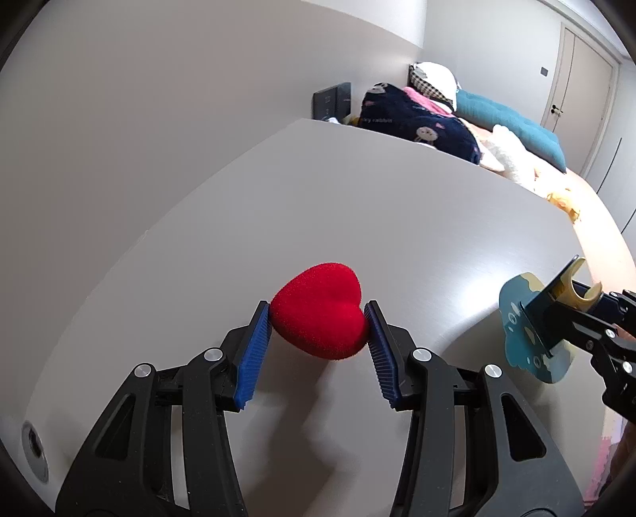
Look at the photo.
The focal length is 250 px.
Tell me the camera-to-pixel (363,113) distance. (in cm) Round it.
About 50cm.
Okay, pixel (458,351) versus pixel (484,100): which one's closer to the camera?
Pixel (458,351).
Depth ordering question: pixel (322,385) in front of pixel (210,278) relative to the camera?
Yes.
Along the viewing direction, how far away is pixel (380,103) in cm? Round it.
About 48cm.
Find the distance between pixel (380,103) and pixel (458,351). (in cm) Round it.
About 53cm.
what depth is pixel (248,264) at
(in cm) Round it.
About 18cm.
